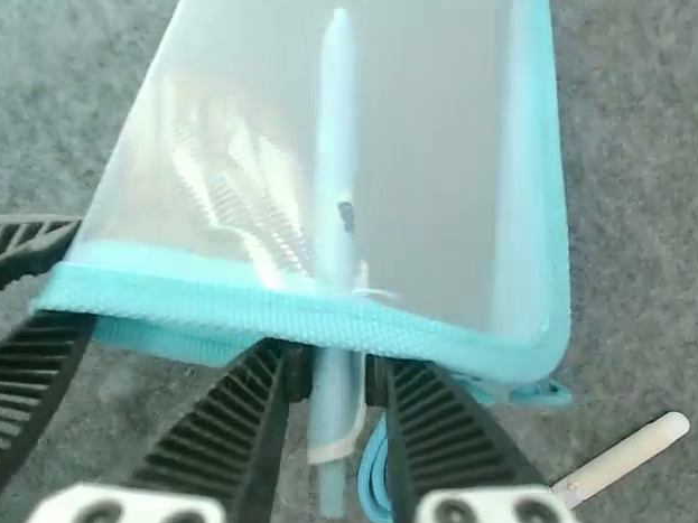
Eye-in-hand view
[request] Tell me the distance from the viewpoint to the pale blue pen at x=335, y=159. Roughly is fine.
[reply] 16 cm.
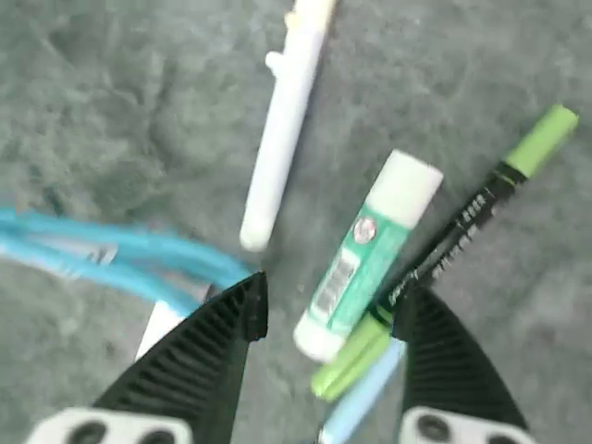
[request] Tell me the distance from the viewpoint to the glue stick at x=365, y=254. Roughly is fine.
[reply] 15 cm.
